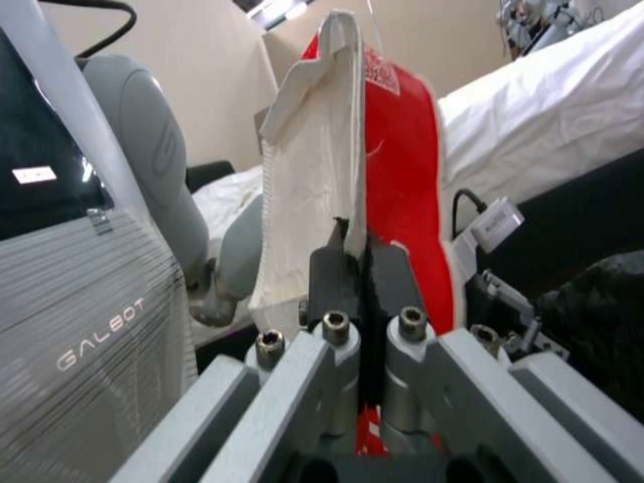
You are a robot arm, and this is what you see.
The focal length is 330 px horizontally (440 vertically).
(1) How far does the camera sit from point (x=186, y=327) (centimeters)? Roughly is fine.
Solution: 21 cm
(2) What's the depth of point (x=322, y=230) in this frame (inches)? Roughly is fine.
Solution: 7 in
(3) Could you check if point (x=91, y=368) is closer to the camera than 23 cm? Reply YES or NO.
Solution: YES
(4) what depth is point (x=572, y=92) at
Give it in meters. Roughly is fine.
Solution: 0.71 m
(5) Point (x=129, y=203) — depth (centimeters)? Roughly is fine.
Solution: 19 cm
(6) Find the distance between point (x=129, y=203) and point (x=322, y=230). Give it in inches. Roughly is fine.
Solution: 5 in
